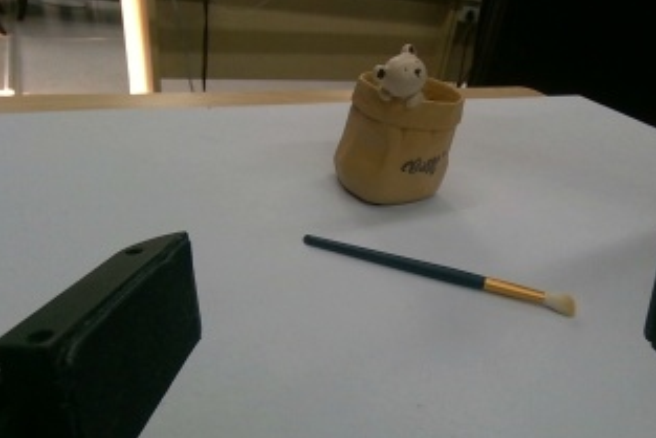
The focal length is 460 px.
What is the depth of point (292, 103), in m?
0.509
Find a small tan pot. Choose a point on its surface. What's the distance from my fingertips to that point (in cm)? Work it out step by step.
Where the fingertips would meet: at (413, 271), depth ≈ 11.4 cm
Small tan pot: at (392, 154), depth ≈ 30.3 cm
Ahead = object depth - fingertip depth = 30.3 - 11.4 = 18.9 cm
Right of the fingertips ≈ 0.2 cm
Down from the fingertips ≈ -6.5 cm
Distance = sqrt(ahead^2 + right^2 + down^2) = sqrt(18.9^2 + 0.2^2 + (-6.5)^2) = 20.0 cm
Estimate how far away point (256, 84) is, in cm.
160.4
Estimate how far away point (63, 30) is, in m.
2.731
